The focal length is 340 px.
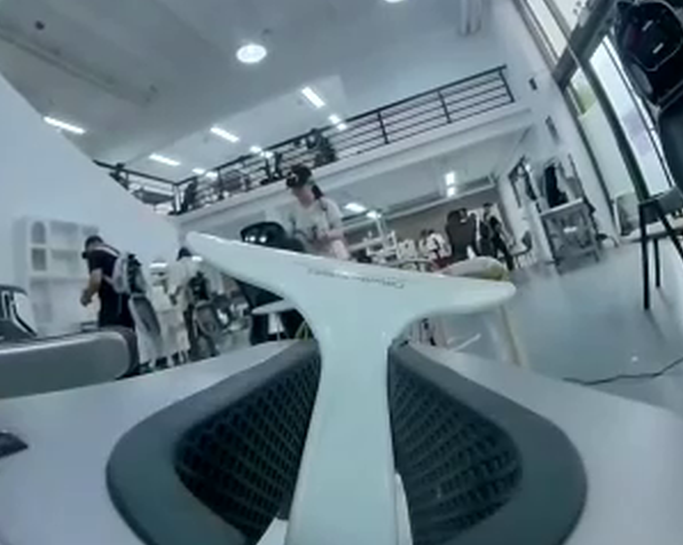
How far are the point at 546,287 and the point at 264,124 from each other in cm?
607.9

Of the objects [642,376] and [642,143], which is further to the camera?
[642,143]

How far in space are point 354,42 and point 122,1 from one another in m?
4.360

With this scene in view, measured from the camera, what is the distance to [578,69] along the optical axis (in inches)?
133.98

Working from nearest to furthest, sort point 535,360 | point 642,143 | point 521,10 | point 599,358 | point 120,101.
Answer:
point 599,358, point 535,360, point 642,143, point 521,10, point 120,101

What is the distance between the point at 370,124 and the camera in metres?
6.149

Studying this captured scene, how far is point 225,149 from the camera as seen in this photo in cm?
717.9

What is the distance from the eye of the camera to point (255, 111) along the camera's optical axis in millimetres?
6688

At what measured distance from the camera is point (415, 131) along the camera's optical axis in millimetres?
5860

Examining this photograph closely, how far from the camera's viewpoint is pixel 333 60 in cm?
603.7

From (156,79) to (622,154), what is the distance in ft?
27.271

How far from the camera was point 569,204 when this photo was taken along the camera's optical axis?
3.730 meters

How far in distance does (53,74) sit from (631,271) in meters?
8.995

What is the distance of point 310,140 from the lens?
6550 millimetres

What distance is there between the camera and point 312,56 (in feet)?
19.642

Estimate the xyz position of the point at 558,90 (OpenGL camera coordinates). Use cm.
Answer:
(327.9, 252.7, -407.3)

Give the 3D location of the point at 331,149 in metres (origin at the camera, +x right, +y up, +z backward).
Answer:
(-0.217, 2.348, -6.383)

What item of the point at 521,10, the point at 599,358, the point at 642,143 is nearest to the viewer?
the point at 599,358

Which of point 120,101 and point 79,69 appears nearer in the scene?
point 79,69

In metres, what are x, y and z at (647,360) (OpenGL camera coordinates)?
(1.325, -0.487, -1.274)

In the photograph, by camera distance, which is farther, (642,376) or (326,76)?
(326,76)

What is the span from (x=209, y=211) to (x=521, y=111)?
257.86 inches

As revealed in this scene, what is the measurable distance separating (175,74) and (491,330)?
23.907ft
